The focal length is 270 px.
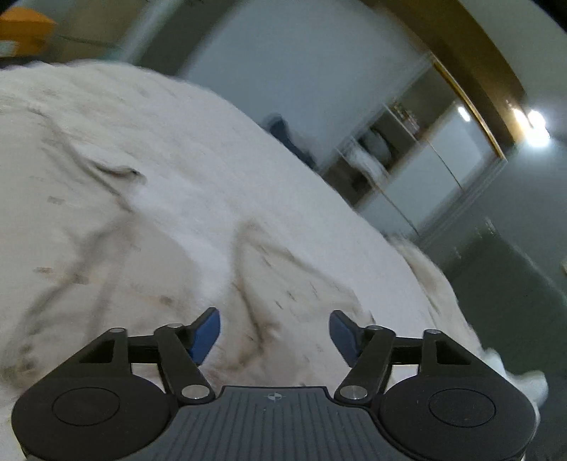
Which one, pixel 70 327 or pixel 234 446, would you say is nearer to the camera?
pixel 234 446

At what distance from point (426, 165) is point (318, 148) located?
95.8 centimetres

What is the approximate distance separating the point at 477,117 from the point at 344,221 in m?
2.04

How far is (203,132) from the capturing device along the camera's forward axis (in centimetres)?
57.4

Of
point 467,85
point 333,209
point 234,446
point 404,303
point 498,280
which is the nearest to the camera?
point 234,446

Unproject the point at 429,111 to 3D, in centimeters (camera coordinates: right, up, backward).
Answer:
(138.9, 127.3, -186.8)

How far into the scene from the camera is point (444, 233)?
80.10 inches

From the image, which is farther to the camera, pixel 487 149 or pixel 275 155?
pixel 487 149

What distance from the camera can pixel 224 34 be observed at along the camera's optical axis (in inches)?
76.39

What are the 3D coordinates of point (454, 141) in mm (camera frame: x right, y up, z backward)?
(1519, 947, -1751)

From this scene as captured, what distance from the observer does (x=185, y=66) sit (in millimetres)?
1988

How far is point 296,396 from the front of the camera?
0.06m

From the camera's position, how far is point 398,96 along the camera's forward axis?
187.2 centimetres

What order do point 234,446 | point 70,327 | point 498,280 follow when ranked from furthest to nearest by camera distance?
point 498,280 → point 70,327 → point 234,446

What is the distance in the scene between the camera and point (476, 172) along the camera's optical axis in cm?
182.5

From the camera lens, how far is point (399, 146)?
6.788ft

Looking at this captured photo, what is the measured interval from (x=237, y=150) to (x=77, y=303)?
1.974 feet

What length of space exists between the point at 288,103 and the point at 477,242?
75.95 inches

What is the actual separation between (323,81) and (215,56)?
1079 mm

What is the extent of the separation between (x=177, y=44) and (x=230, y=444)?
8.254 ft

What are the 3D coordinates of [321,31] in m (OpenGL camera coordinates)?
(0.432, 2.073, -1.830)

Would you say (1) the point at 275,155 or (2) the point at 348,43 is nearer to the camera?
(1) the point at 275,155

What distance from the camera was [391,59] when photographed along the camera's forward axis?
1839 mm
